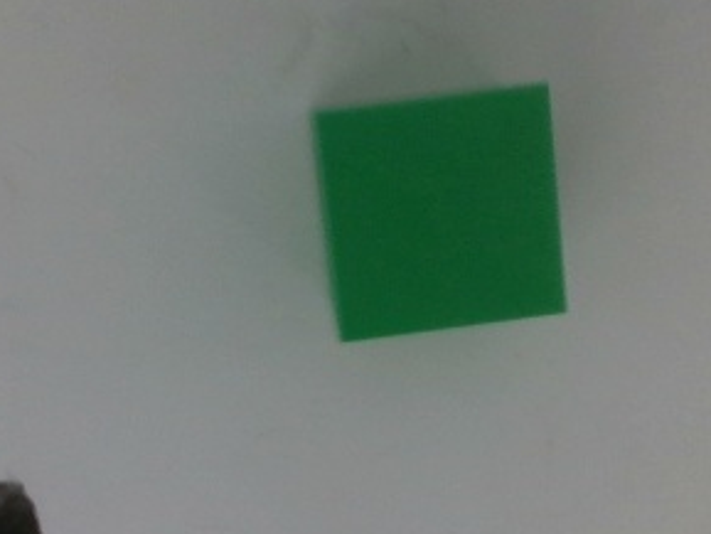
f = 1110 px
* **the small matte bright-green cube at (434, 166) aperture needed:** 0.048 m
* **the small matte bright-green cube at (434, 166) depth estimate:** 0.226 m
